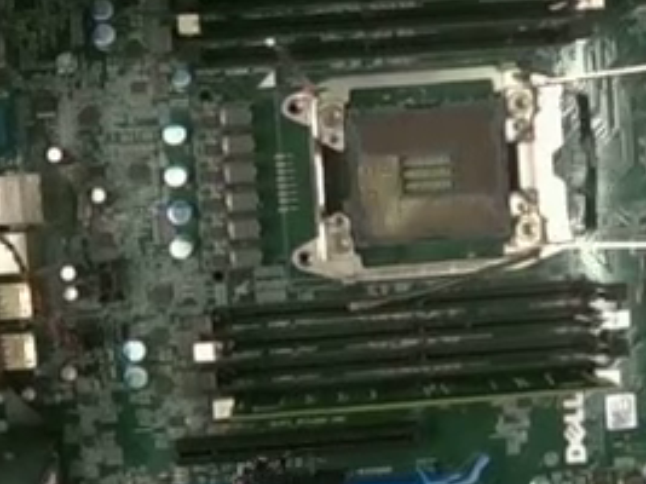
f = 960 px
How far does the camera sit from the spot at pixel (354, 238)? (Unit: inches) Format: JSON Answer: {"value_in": 13.9}
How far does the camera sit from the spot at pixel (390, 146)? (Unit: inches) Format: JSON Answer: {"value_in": 13.9}
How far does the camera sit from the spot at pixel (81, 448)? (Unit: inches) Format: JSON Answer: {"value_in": 13.7}
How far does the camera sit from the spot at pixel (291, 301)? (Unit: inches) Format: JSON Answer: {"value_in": 13.9}
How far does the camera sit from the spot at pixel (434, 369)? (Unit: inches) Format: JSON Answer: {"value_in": 14.1}
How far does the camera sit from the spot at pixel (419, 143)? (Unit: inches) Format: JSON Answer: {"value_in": 13.9}
